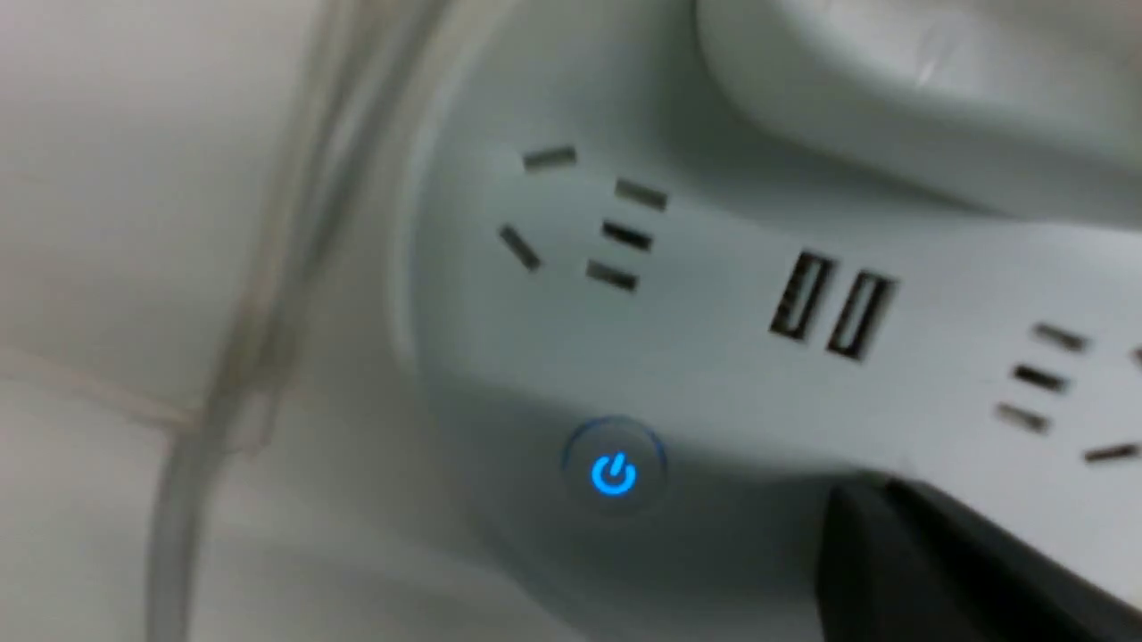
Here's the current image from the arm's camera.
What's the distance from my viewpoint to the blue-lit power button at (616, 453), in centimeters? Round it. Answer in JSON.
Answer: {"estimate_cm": 12}
